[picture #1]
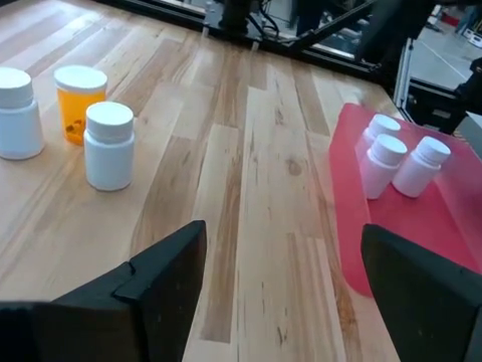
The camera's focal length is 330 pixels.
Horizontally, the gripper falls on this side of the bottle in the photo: left
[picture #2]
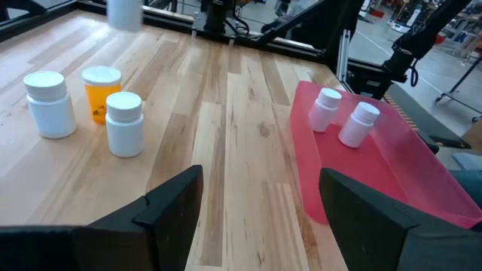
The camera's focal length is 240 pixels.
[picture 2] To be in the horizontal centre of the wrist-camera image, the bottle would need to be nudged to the right.
